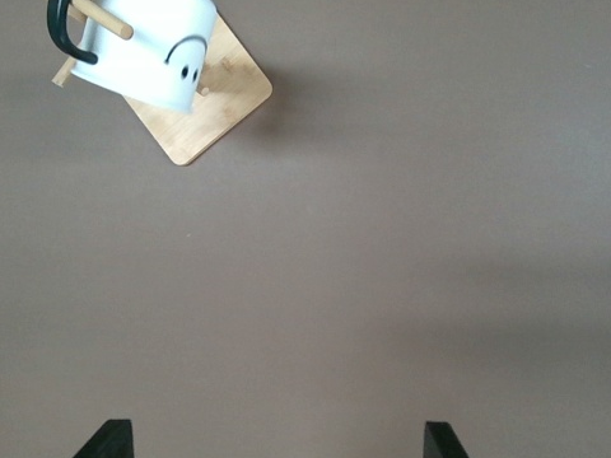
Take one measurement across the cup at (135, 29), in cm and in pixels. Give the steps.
Actual span ≈ 10.7 cm
Edges: (49, 4), (206, 50)
Apparent span = √((206 - 49)² + (50 - 4)²) = 164 px
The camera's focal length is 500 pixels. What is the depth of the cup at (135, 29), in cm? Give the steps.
Distance from the camera = focal length × actual span / apparent span = 500 × 10.7 / 164 = 32.6 cm
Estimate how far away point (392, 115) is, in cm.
60.9
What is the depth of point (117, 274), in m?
0.67
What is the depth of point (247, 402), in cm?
67.5
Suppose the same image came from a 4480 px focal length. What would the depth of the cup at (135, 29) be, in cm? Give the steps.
Distance from the camera = focal length × actual span / apparent span = 4480 × 10.7 / 164 = 292.3 cm
